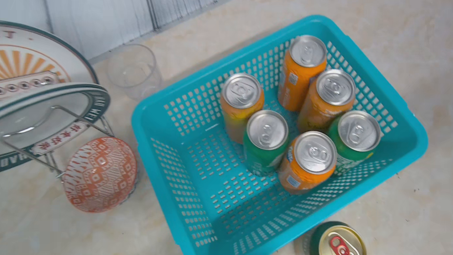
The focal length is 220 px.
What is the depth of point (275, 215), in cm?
36.3
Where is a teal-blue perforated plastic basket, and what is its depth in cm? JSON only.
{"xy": [232, 215], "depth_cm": 37.4}
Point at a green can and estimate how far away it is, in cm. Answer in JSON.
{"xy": [265, 138], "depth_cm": 29.2}
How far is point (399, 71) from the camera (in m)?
0.445
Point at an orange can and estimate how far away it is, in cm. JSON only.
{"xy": [305, 58], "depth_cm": 32.3}
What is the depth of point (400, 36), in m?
0.470
